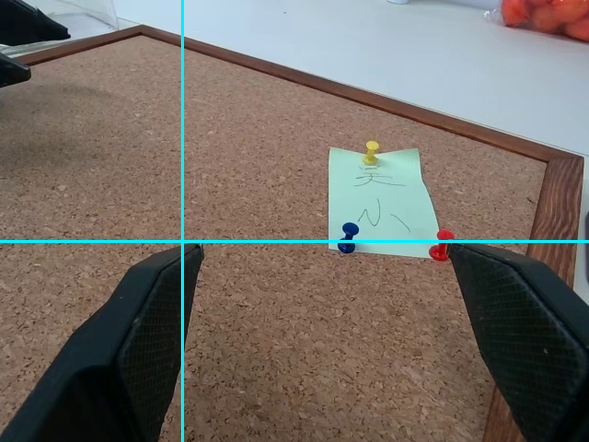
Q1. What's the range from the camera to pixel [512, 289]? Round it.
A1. 7 cm.

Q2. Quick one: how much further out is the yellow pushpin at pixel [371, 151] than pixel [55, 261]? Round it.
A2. 5 cm.

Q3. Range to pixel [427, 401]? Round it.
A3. 12 cm.

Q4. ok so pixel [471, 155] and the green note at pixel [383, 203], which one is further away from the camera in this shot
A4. Pixel [471, 155].

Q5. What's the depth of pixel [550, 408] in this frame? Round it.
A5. 6 cm.

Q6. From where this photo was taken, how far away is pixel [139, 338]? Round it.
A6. 6 cm.

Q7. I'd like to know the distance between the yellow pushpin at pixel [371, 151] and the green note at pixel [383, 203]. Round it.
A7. 4 cm.

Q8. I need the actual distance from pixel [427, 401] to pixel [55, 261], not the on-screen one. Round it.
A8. 15 cm.

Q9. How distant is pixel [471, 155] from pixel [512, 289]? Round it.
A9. 17 cm.

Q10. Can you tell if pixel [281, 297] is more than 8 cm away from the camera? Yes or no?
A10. Yes.

